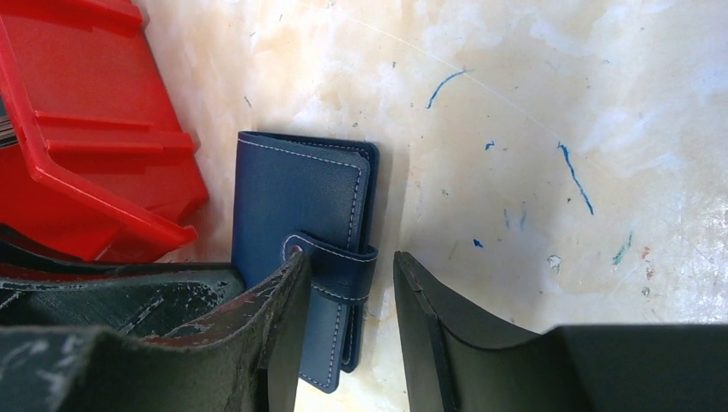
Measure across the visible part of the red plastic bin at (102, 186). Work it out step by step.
Actual span ≈ 7.6 cm
Edges: (15, 130), (181, 130)
Span in the image = 181 - 15 = 166 px
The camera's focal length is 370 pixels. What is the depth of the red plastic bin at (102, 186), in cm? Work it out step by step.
Distance = focal length × actual span / span in the image = 370 × 7.6 / 166 = 16.9 cm
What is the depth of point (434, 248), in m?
0.145
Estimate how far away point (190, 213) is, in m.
0.205
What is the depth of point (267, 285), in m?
0.107
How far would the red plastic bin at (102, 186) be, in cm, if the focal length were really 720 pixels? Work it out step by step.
Distance = focal length × actual span / span in the image = 720 × 7.6 / 166 = 33.0 cm
